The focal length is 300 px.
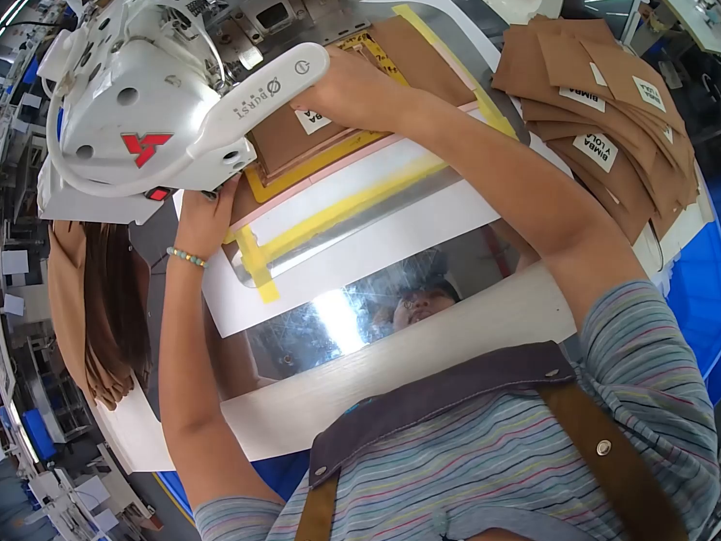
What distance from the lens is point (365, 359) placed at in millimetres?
345

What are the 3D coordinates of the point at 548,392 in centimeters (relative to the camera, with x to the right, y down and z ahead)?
(14.3, 9.1, 18.1)

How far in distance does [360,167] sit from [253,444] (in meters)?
0.409

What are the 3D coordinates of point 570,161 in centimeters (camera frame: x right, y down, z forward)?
(25.4, -13.6, 27.8)

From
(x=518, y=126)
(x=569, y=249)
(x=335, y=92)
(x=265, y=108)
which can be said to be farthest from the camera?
(x=518, y=126)

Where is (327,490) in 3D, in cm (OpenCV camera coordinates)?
(-3.0, 19.0, 20.6)

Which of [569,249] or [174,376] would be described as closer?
[569,249]

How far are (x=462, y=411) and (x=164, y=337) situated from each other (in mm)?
333

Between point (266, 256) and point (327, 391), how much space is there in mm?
182

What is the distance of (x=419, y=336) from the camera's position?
339mm

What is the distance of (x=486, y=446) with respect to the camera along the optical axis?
17.6cm

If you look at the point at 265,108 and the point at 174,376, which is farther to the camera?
the point at 174,376

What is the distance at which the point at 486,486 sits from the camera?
154 mm

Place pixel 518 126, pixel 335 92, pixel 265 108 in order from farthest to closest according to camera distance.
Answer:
1. pixel 518 126
2. pixel 335 92
3. pixel 265 108

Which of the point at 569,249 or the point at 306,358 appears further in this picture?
the point at 306,358

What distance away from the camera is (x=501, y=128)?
29.8 cm

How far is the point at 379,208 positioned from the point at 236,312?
0.220m

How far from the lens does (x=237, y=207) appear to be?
1.106 feet

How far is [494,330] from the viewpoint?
1.078 feet

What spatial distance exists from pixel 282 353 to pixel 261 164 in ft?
0.775

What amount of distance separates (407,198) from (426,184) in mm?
27

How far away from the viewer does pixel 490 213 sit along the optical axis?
303 mm

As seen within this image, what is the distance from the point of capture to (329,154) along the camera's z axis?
0.328 meters
